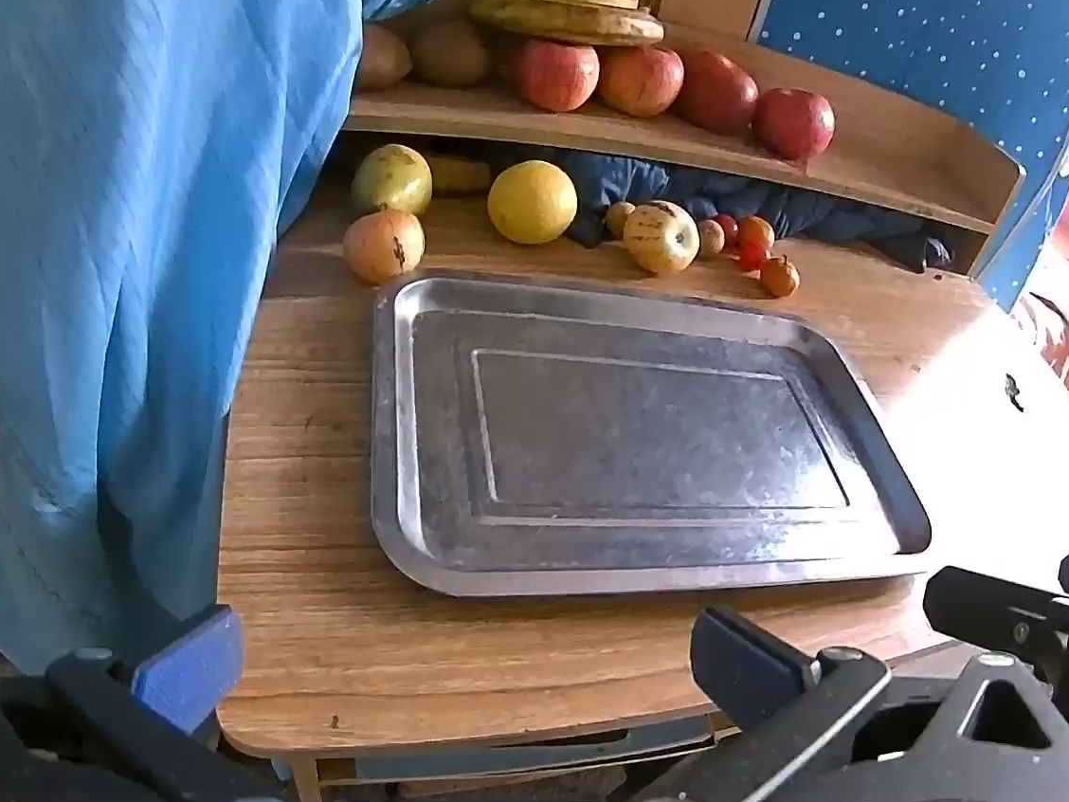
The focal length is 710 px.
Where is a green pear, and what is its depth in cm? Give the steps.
Pixel: (392, 180)
Edge pixels: (354, 177), (432, 181)
Apparent size = sqrt((432 - 354)^2 + (181 - 177)^2) = 78 px
True size ≈ 4.9 cm
Depth = focal length * true size / apparent size = 710 * 4.9 / 78 = 44.6 cm
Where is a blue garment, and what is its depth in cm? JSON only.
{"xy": [16, 164], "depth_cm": 21.4}
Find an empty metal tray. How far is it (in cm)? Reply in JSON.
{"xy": [405, 448], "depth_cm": 31.6}
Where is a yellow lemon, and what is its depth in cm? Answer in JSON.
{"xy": [533, 202], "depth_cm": 42.8}
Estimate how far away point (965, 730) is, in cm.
6.6
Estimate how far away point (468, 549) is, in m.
0.29
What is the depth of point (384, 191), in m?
0.41
